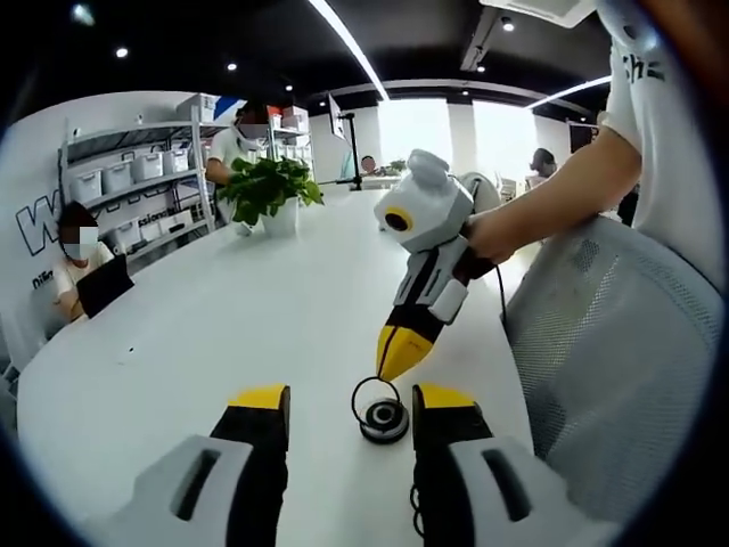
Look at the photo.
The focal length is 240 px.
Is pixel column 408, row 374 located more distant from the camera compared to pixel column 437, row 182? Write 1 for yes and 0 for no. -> 1
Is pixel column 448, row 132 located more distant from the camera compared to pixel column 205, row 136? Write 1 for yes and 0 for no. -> 1
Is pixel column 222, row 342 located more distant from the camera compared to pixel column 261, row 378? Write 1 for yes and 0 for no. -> 1
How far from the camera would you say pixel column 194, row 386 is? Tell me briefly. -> 0.226 meters.
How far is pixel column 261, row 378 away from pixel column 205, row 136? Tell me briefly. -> Best guess: 3.313 meters.
